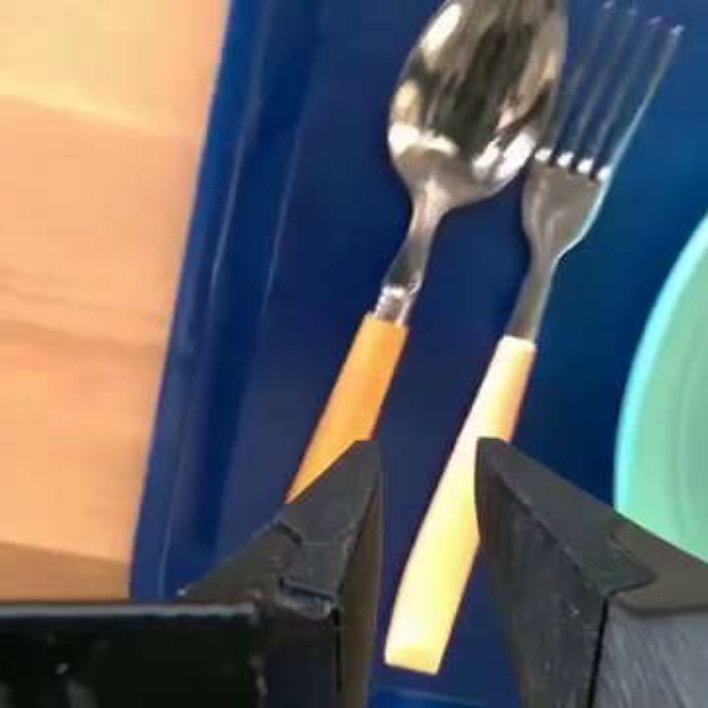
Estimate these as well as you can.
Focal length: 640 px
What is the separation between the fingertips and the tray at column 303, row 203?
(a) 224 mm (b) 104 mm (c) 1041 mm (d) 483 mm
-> b
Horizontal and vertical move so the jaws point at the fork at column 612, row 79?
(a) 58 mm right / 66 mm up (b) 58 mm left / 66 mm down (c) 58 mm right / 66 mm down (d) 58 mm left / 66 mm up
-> a
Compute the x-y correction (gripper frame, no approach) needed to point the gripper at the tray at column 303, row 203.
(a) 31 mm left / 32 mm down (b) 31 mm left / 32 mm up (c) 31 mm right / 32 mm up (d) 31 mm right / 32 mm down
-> b
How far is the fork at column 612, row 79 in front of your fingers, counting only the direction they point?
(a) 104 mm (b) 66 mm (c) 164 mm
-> a
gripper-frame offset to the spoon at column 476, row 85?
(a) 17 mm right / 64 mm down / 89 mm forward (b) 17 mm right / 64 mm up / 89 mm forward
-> b
